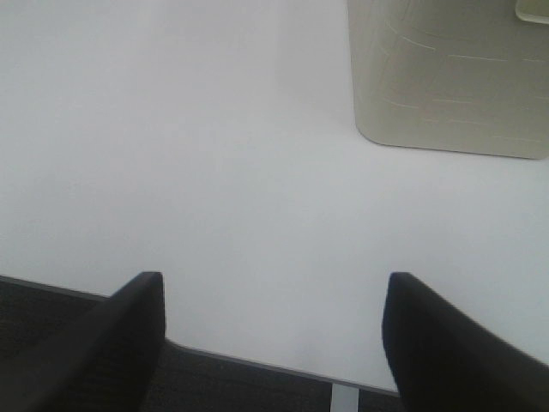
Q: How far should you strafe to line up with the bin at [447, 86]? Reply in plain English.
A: The left-right offset of the bin at [447, 86] with respect to the end effector is 5.0 inches to the right.
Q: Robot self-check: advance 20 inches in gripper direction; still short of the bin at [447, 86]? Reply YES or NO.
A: NO
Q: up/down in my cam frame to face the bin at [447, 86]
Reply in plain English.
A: As shown by the wrist cam, the gripper reaches the bin at [447, 86] in aim by moving up.
